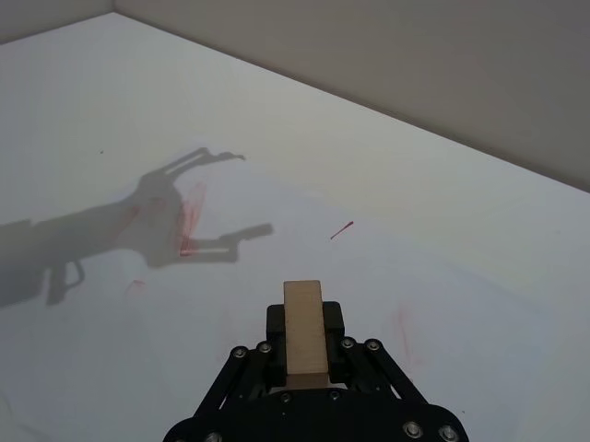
Operator: So how much further back is the point at 478,304 than the point at 409,407, then?
A. 10.2 centimeters
B. 15.6 centimeters
Robot: A. 10.2 centimeters
Operator: Measure how far the point at 206,62 and the point at 478,304 are from each other.
A. 34.2 centimeters
B. 61.9 centimeters
C. 18.9 centimeters
D. 10.4 centimeters
Robot: A. 34.2 centimeters
Operator: What depth would a depth sensor at the camera report for the point at 370,28?
A. 29.5 centimeters
B. 43.4 centimeters
C. 93.9 centimeters
D. 63.9 centimeters
Robot: A. 29.5 centimeters
Operator: How far away does the point at 58,155 sit from the point where this was shot?
A. 11.9 centimeters
B. 18.9 centimeters
C. 30.2 centimeters
D. 48.2 centimeters
Robot: C. 30.2 centimeters
Operator: Less than 50 centimeters from the camera: is that where the point at 206,62 is?
A. No
B. Yes
Robot: B. Yes
Operator: Depth estimate for the point at 85,196, please.
A. 27.0 centimeters
B. 14.4 centimeters
Robot: A. 27.0 centimeters
Operator: distance the point at 409,407 and the point at 370,28
A. 47.6 centimeters
B. 28.8 centimeters
Robot: B. 28.8 centimeters
